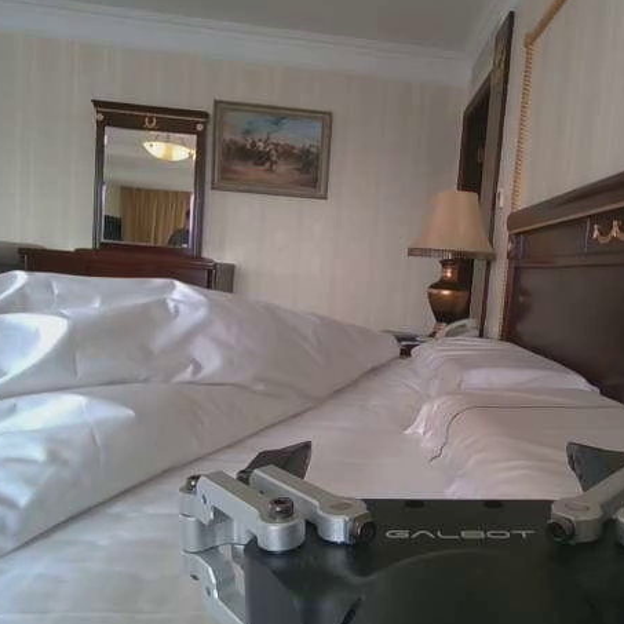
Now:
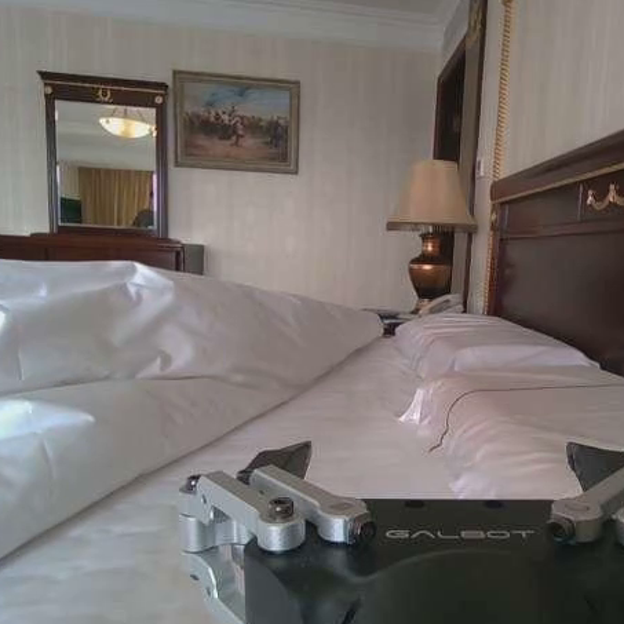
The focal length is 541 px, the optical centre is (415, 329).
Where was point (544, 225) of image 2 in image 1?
[555, 256]
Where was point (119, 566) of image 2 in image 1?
[150, 538]
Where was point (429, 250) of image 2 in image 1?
[448, 275]
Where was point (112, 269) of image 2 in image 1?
[154, 285]
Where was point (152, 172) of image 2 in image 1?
[189, 194]
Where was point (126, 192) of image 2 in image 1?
[163, 211]
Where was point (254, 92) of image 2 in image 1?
[288, 122]
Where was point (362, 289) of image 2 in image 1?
[384, 312]
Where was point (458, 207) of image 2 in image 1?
[476, 236]
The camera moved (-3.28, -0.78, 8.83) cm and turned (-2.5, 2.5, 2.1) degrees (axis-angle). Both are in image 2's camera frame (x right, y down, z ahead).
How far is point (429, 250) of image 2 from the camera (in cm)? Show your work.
Same point in image 1: (448, 275)
Lens distortion: small
Corrected for the turn = (448, 275) rotated by (2.5, -2.5, -2.1) degrees = (422, 250)
Disparity in x = 422 - 429 = -7 px, too small to triangulate
Depth ≈ 257.6 cm
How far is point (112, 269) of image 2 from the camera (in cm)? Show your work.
Same point in image 1: (154, 285)
Lens distortion: small
Corrected for the turn = (154, 285) rotated by (2.5, -2.5, -2.1) degrees = (121, 270)
Disparity in x = 121 - 112 = 9 px, too small to triangulate
Depth ≈ 82.2 cm
